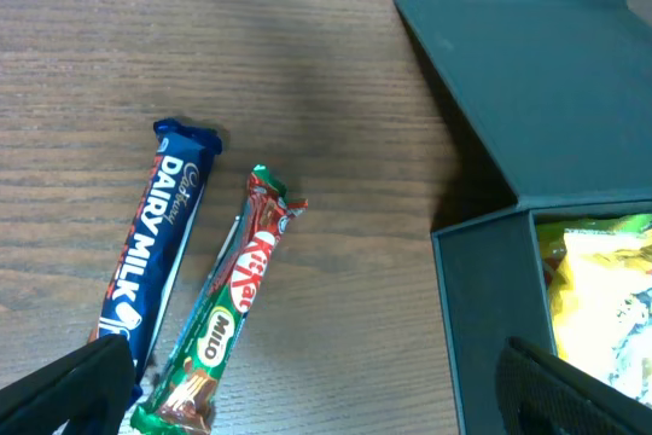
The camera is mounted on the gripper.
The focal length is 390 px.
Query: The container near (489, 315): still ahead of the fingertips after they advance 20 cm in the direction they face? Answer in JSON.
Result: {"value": false}
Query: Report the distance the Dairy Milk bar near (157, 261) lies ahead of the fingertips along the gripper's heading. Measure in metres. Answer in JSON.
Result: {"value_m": 0.091}
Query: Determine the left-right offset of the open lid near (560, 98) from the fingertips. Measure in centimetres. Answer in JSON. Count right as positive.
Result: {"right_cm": 14.2}
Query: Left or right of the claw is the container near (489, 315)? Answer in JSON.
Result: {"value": "right"}
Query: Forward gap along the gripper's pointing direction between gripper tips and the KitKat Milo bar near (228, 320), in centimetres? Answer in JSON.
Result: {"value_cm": 7.6}
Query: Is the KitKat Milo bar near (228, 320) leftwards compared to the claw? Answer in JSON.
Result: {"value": true}
